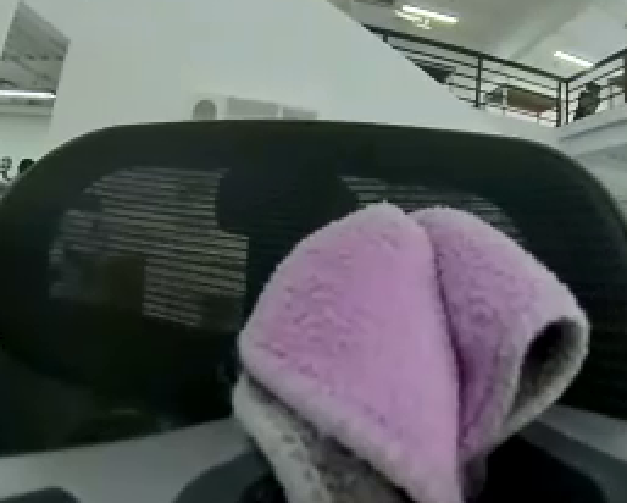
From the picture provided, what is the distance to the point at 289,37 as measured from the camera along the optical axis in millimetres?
2724

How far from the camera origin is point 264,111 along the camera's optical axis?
2733mm

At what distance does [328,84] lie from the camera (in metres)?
2.747

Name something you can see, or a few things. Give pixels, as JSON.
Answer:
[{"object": "cloth", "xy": [406, 347]}]

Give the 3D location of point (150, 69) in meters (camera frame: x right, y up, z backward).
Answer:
(-1.343, 1.360, -2.752)

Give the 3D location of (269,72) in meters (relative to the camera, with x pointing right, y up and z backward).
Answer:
(-0.391, 1.357, -2.733)

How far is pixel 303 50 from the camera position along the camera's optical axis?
2.731 metres

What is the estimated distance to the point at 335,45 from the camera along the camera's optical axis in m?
2.742

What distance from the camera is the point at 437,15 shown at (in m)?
6.414

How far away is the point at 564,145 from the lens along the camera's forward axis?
13.575 feet

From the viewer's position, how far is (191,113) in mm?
2751
